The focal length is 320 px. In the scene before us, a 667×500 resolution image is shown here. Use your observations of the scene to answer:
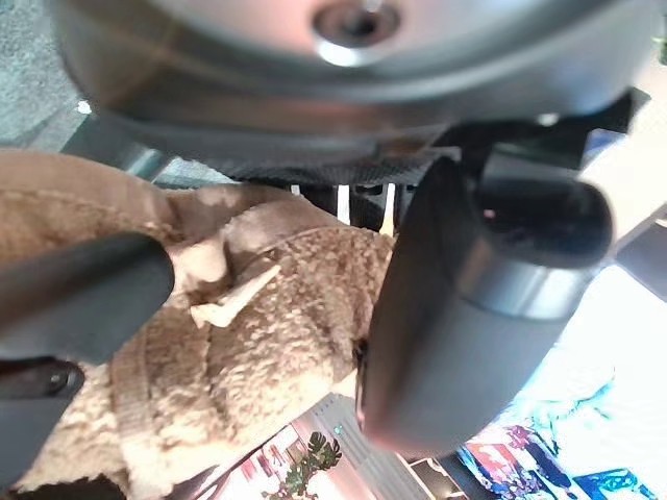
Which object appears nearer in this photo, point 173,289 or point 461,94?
point 461,94

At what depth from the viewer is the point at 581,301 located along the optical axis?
2.40 inches

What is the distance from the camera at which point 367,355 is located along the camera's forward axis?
9.6 centimetres

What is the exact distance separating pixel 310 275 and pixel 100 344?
0.186 ft

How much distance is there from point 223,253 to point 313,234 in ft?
0.098

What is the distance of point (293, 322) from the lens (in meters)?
0.100

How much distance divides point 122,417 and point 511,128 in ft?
0.372

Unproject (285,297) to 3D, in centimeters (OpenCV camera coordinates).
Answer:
(-2.0, 1.1, 10.2)

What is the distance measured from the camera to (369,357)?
93 mm

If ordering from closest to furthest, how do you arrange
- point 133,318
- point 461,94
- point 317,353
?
point 461,94, point 133,318, point 317,353

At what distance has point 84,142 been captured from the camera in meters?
0.269

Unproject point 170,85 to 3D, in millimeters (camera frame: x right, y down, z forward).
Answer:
(-27, -27, 48)

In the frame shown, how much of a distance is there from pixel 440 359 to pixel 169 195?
101mm

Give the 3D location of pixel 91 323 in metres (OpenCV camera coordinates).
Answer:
(-0.055, 0.013, 0.068)

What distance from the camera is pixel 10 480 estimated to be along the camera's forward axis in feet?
0.228

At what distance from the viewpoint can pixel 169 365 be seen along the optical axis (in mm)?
92

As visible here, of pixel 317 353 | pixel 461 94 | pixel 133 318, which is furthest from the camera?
pixel 317 353

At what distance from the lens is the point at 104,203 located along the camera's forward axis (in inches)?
3.69

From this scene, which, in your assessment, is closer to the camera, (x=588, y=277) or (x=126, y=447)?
(x=588, y=277)

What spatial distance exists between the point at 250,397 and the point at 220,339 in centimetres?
2.0

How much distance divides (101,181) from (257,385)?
78 mm

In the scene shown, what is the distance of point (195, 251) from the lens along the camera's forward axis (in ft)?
0.308

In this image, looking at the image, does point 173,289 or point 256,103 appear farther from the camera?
point 173,289
